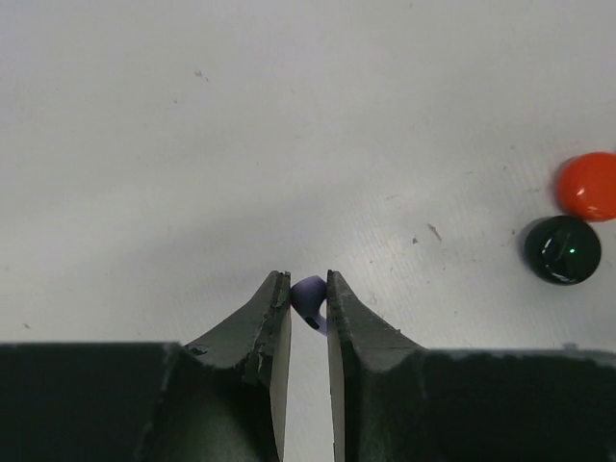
**Tell me the distance from the viewpoint to the spot at x=221, y=262. Give it in metres. Digits only.**
0.284

**How far is the spot at x=79, y=50 away from the spot at x=363, y=292? Give it in metres. Digits only.**
0.291

**How much distance separates the camera from the black disc @ x=563, y=248? Give it in metres. Digits only.**
0.255

**How far back from the lens is the spot at x=310, y=60? Give it in metres. Digits only.**
0.287

**Along the viewing direction, how far away is the red disc @ x=589, y=186? Give it in metres. Digits only.**
0.257

**How far into the scene is the spot at x=415, y=61, counting from the camera? Give it in metres. Digits only.**
0.284

